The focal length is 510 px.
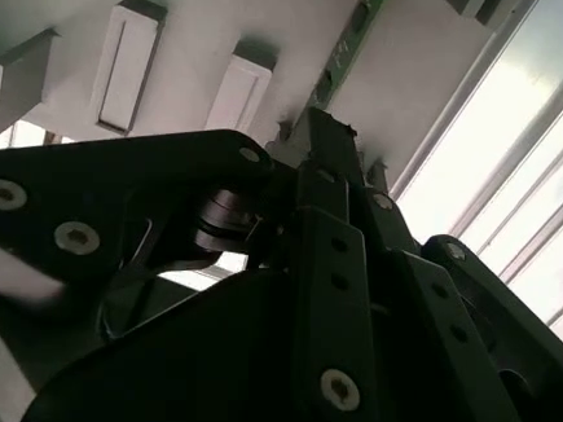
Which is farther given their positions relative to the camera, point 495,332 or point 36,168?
point 495,332

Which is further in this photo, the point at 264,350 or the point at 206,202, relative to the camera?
the point at 206,202

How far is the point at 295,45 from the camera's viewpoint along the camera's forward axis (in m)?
0.202

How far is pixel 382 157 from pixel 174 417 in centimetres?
18.3

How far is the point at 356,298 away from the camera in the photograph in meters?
0.085

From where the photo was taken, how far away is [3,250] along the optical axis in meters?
0.069

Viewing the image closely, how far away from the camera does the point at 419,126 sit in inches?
8.66

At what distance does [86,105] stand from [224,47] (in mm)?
70

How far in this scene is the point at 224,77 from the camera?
7.94 inches

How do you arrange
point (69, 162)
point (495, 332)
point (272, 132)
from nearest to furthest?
1. point (69, 162)
2. point (495, 332)
3. point (272, 132)

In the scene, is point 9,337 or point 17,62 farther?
point 17,62

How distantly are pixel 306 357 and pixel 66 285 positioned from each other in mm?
33

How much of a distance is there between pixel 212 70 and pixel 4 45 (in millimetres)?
90

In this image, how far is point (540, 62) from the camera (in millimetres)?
205

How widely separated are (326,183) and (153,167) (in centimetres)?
4.4

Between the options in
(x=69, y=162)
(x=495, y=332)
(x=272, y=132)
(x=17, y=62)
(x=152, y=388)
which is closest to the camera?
(x=152, y=388)

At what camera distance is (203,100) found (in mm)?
218

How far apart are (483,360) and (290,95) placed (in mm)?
152

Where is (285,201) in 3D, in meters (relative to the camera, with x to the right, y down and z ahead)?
(0.001, -0.002, 0.121)

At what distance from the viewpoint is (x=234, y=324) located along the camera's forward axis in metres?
0.079

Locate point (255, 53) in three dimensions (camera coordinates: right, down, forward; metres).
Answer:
(-0.010, -0.064, 0.204)

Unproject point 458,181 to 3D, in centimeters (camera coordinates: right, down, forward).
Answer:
(8.4, -1.4, 24.2)

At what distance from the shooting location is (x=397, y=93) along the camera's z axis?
0.211 metres
